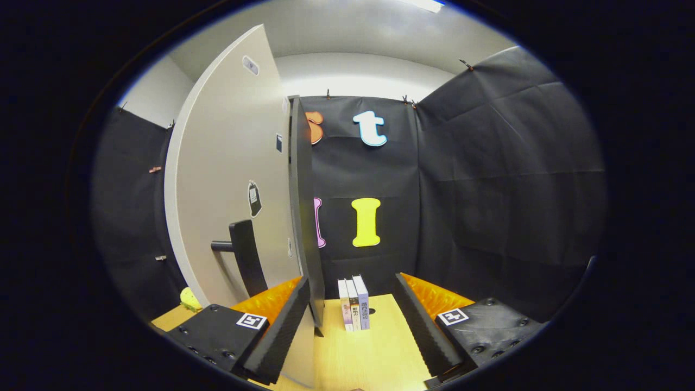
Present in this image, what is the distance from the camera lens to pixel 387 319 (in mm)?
615

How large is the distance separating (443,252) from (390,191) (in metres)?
0.510

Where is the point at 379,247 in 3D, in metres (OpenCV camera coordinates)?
(0.164, 0.303, 1.015)

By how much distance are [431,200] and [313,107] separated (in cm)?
95.6

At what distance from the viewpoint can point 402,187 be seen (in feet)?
3.355

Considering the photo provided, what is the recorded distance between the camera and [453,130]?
739 mm

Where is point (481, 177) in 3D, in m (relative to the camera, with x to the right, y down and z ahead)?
(0.574, -0.126, 0.629)

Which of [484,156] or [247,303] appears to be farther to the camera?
[484,156]

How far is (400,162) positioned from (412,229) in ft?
1.574

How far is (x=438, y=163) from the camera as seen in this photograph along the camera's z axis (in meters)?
0.884

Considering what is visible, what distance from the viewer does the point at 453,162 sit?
2.578ft

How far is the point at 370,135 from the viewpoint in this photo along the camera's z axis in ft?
3.175

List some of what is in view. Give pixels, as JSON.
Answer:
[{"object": "black bar-shaped handle", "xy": [244, 258]}, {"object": "light wooden worktop", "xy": [374, 353]}]

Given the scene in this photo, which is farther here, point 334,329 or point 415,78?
point 415,78

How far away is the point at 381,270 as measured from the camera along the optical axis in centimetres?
102.4

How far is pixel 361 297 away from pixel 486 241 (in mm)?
604

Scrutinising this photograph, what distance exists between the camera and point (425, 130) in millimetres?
968
